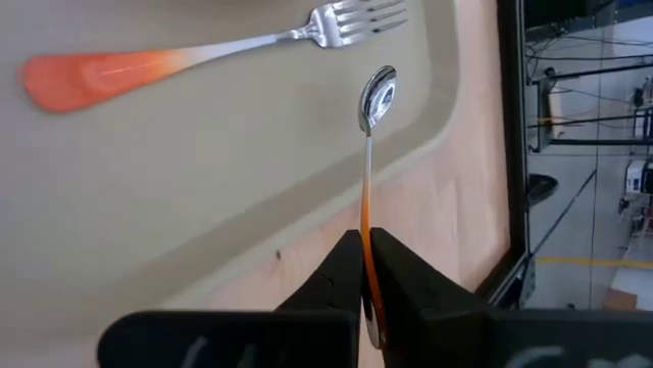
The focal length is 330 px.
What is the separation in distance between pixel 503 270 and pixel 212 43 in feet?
1.419

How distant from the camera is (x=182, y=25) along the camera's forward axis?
14.8 centimetres

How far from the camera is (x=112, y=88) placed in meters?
0.133

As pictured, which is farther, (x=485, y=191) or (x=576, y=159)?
(x=576, y=159)

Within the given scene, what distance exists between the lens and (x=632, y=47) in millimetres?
2910

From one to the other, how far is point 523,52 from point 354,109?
27.5 cm

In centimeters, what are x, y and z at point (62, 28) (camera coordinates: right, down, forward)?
(-9.8, -5.8, 12.2)

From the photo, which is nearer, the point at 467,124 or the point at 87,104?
the point at 87,104

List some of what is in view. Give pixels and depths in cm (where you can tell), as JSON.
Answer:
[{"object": "spoon", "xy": [372, 112]}, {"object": "fork", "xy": [194, 58], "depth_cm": 15.3}]

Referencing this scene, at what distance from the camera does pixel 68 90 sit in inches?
4.87

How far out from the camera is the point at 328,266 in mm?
77

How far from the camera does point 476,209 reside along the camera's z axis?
0.375 m

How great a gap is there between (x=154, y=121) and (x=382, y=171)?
145 mm

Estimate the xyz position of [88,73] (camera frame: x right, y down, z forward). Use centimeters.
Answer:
(-9.2, -4.4, 12.7)

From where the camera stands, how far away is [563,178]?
336.8 cm

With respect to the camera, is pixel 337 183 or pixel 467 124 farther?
pixel 467 124

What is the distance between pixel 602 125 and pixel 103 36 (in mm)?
4157

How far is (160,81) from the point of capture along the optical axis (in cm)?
14.5
